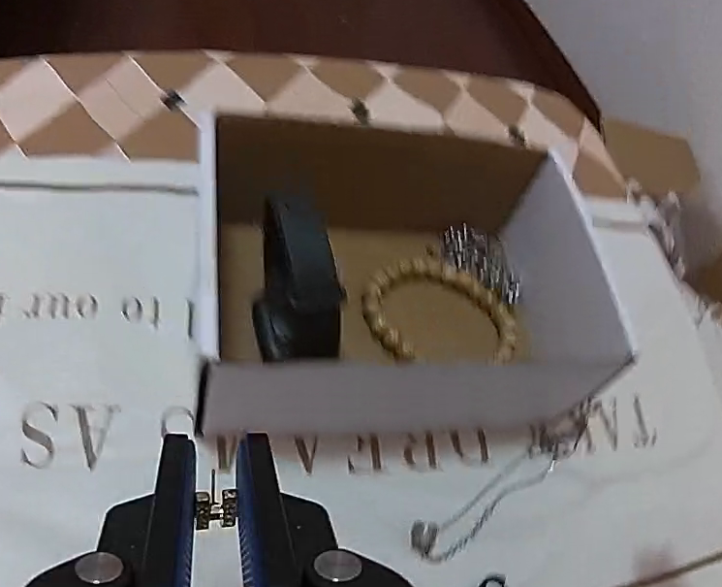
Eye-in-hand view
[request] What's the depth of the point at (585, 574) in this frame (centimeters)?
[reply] 25.1 centimeters.
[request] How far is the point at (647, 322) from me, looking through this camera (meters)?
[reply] 0.353 meters.
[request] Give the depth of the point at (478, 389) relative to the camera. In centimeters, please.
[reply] 22.9 centimeters.
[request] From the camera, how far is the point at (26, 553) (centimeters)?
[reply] 18.7 centimeters.
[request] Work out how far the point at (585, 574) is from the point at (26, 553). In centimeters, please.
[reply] 25.0 centimeters.
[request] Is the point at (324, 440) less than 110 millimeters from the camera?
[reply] Nope.
